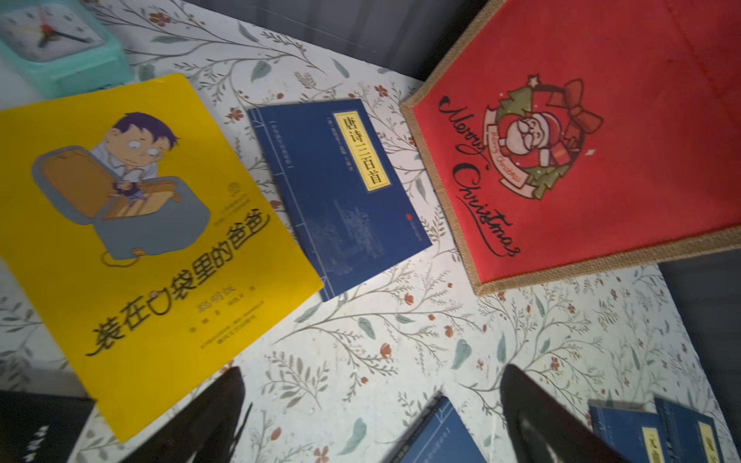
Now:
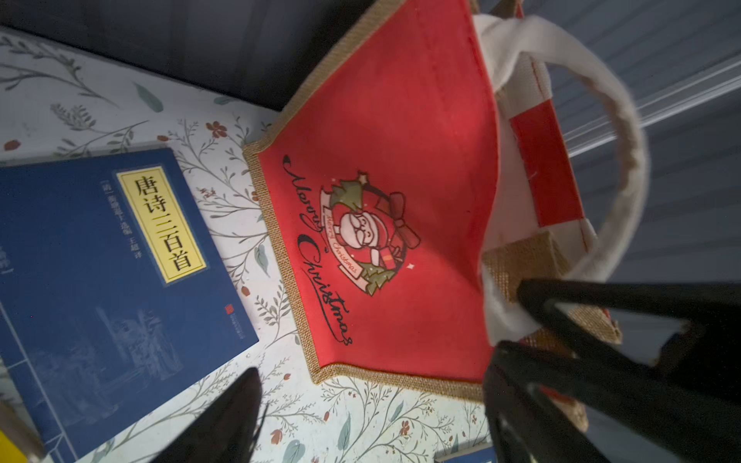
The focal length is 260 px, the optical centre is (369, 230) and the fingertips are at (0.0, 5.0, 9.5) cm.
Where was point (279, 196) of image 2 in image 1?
[434, 137]
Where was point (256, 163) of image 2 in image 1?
[411, 115]
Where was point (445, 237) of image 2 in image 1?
[638, 103]
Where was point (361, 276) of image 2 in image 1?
[526, 183]
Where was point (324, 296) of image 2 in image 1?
[481, 217]
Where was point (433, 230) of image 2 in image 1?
[621, 102]
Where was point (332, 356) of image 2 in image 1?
[493, 272]
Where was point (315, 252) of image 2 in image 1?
[474, 175]
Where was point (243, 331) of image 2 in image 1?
[420, 235]
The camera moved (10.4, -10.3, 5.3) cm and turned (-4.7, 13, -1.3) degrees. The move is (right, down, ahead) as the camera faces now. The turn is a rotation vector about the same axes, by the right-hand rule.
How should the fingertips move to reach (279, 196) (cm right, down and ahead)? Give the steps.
Match in image 1: (434, 137)
Lens distortion: small
Corrected for the turn = (434, 137) rotated by (4.7, -13, 1.3) degrees = (377, 116)
Parallax in x = 377 - 279 = 98 px
Pixels from centre = 377 - 369 = 8 px
Depth = (focal length × move right - pixels from centre × move ahead) / parallax = (260 × 10.4 - 8 × 5.3) / 98 = (2704 - 42.4) / 98 = 2661.6 / 98 = 27.2 cm
Right of the camera = (x - centre x) × depth / focal length = (279 - 369) × 27.2 / 260 = -9.4 cm
Down from the camera = (y - centre y) × depth / focal length = (196 - 230) × 27.2 / 260 = -3.6 cm
Offset = (right, down, depth) - fingertips = (-9.4, -3.6, 27.2) - (0.0, 5.0, 9.5) = (-9.4, -8.6, 17.7) cm
Would the fingertips close on that exact spot? no
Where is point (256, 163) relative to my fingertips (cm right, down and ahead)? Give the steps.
Match in image 1: (411, 115)
Lens distortion: small
Corrected for the turn = (411, 115) rotated by (4.7, -13, 1.3) degrees = (355, 90)
Parallax in x = 355 - 256 = 99 px
Pixels from centre = 355 - 369 = -14 px
Depth = (focal length × move right - pixels from centre × move ahead) / parallax = (260 × 10.4 - (-14) × 5.3) / 99 = (2704 - (-74.2)) / 99 = 2778.2 / 99 = 28.1 cm
Right of the camera ≈ -12.2 cm
Down from the camera ≈ -6.8 cm
Offset = (right, down, depth) - fingertips = (-12.2, -6.8, 28.1) - (0.0, 5.0, 9.5) = (-12.2, -11.8, 18.6) cm
Would the fingertips close on that exact spot? no
